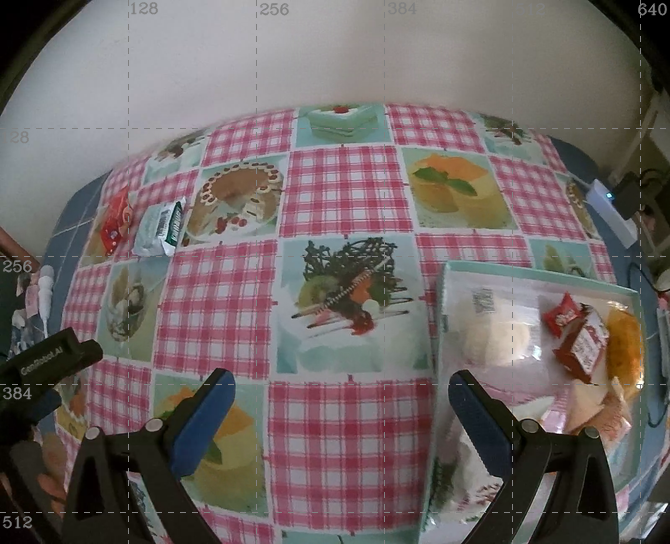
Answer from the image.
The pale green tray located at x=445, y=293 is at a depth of 16 centimeters.
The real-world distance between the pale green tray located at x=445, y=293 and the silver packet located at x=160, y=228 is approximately 27 centimeters.
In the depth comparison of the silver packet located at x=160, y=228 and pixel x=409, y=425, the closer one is pixel x=409, y=425.
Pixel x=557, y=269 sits 19 centimeters from the camera.
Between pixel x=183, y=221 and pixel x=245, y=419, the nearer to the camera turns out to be pixel x=245, y=419.
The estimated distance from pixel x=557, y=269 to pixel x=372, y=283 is 20 centimeters.
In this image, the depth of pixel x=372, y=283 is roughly 20 centimeters.
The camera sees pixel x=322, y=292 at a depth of 20 centimeters.
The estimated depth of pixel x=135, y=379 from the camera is 18 centimeters.
